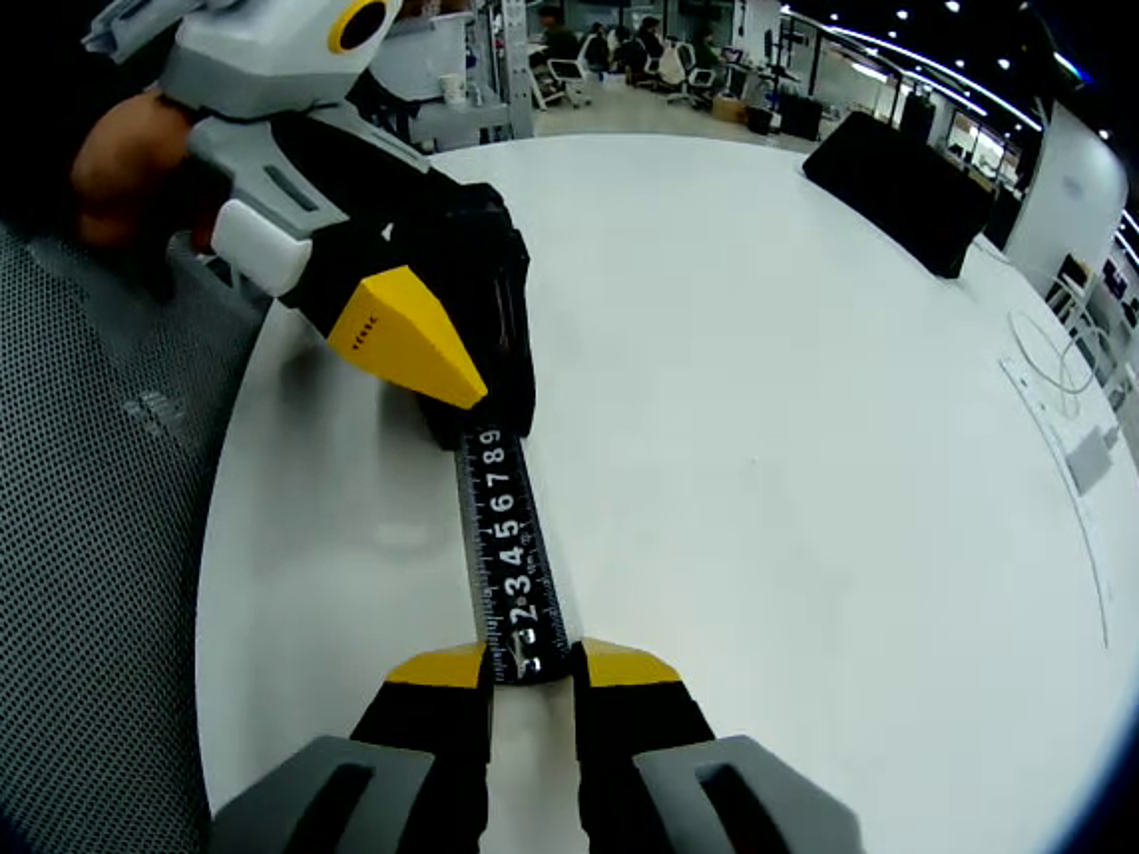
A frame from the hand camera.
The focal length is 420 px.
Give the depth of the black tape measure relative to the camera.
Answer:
12.6 centimetres.
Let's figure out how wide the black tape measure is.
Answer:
2.4 centimetres.
